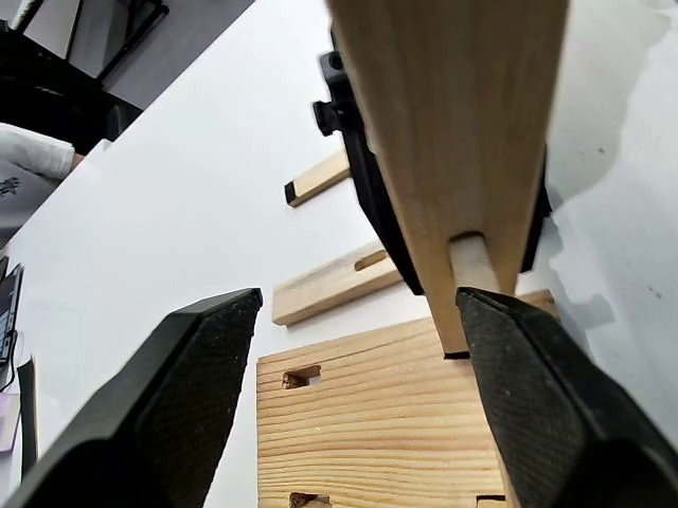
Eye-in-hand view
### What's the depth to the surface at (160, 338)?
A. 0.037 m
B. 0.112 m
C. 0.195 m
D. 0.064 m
D. 0.064 m

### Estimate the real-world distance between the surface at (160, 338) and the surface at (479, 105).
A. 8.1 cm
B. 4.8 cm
A. 8.1 cm

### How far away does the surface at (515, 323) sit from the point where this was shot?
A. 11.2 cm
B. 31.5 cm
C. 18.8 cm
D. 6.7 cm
D. 6.7 cm

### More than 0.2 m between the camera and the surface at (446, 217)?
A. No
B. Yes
A. No

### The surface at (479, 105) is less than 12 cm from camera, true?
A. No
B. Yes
B. Yes

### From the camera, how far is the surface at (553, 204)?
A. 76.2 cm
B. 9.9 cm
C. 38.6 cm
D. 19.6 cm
D. 19.6 cm

